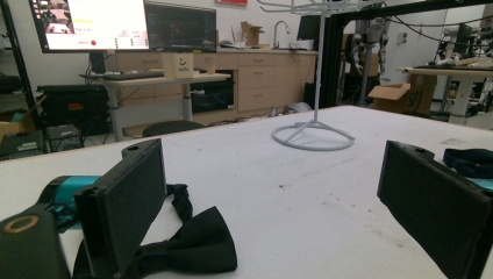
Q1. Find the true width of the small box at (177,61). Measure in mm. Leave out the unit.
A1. 180

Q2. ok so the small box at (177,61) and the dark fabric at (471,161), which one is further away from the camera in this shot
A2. small box

